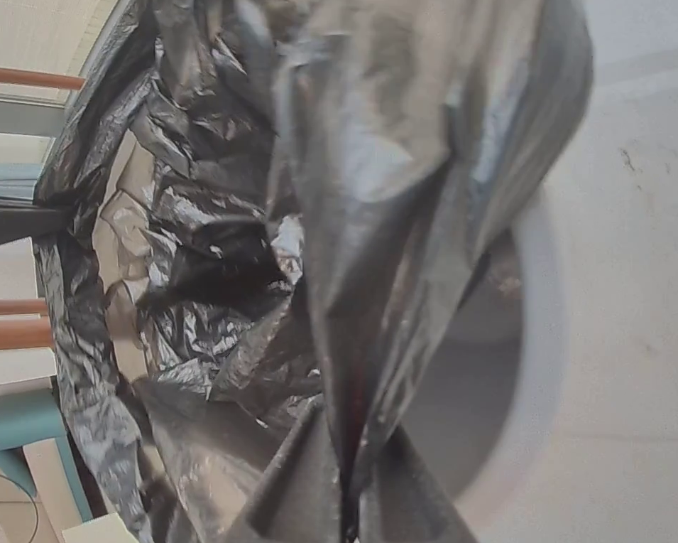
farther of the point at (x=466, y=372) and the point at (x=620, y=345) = point at (x=466, y=372)
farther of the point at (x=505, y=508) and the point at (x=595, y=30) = point at (x=505, y=508)
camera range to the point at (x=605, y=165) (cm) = 23.8
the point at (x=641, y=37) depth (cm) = 19.4
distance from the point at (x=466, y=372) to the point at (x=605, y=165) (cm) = 22.5
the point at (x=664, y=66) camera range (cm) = 18.9
